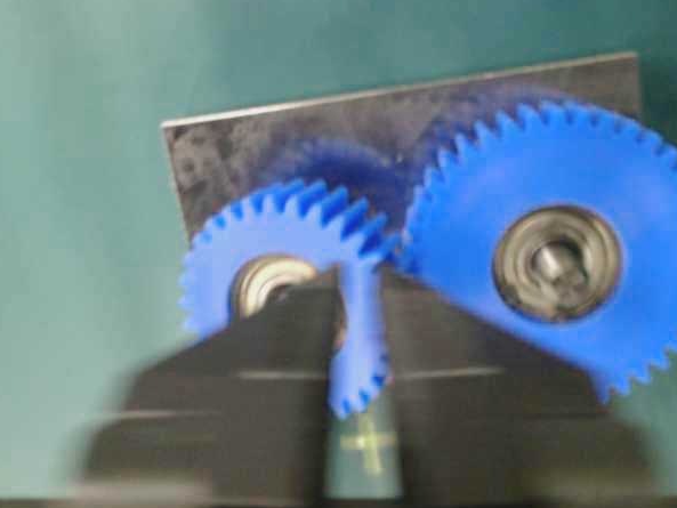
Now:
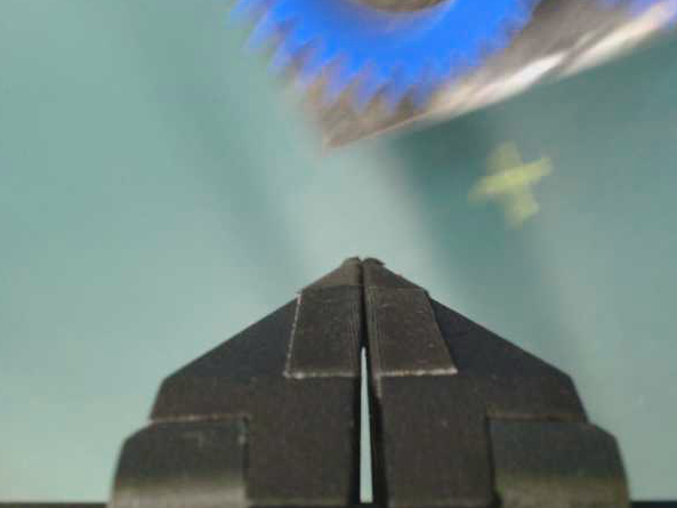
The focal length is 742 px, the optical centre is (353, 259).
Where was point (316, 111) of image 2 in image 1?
hidden
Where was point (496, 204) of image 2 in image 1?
[349, 457]
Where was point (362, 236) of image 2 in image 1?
hidden
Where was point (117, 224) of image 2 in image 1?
[24, 400]
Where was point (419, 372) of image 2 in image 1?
on the gripper
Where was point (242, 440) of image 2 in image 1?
on the gripper
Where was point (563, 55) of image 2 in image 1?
hidden
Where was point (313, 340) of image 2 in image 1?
on the gripper
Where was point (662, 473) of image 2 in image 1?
out of view
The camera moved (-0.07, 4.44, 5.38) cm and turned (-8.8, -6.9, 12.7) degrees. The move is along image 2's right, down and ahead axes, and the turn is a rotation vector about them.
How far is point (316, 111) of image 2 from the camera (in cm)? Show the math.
Match in image 1: hidden, so can't triangulate
Depth ≈ 20.9 cm
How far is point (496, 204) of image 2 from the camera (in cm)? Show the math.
Match in image 1: (349, 457)
Lens distortion: small
Without the rotation = (349, 457) rotated by (8.8, 6.9, -12.7) degrees = (468, 327)
Disparity in y = 327 − 204 = 123 px
Pixels from centre = 327 − 259 = 68 px
Depth = (focal length × move down − pixels from centre × move ahead) ÷ disparity = (742 × 4.44 − 68 × 5.38) ÷ 123 = (3294.48 − 365.84) ÷ 123 = 2928.64 ÷ 123 = 23.8 cm
